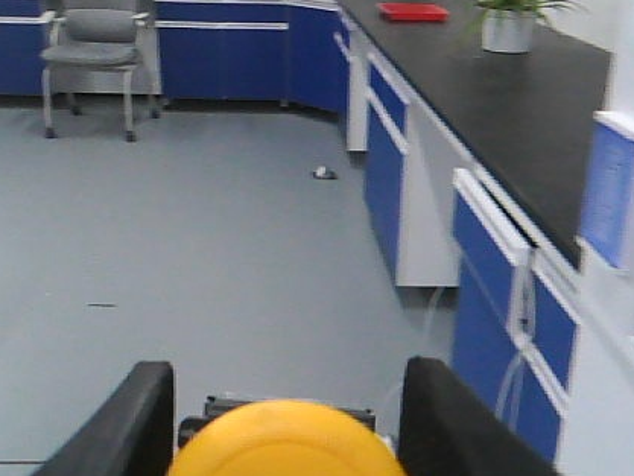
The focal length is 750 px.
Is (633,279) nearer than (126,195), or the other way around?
(633,279)

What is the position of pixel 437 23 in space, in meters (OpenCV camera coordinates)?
(0.486, -0.872, 3.075)

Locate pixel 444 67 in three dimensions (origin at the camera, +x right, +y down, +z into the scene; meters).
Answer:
(0.372, -0.498, 2.212)

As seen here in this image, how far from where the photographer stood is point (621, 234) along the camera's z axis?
23.88 inches

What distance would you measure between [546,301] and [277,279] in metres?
1.56

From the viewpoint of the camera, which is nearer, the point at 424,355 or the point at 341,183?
the point at 424,355

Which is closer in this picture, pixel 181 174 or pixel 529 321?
pixel 529 321

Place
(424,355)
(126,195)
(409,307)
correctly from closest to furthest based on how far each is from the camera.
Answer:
(424,355) → (409,307) → (126,195)

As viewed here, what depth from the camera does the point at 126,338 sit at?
2.23 meters

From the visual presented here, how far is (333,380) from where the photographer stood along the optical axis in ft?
6.84

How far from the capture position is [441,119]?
5.619 ft

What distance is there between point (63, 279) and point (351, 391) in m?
1.13

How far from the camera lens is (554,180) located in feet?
4.13

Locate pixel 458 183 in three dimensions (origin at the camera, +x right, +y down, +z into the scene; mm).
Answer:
(287, -112, 1542)

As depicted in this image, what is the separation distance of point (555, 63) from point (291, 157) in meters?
1.91

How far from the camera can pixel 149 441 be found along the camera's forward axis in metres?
0.10

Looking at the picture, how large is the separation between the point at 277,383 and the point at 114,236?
1.17 metres

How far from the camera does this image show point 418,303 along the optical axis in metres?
2.51

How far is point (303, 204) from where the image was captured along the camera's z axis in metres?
3.31

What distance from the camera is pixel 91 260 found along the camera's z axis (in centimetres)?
271.0

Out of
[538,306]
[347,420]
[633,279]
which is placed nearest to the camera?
[347,420]

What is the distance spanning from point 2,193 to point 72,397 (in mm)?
1668

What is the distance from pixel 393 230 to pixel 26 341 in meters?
1.20
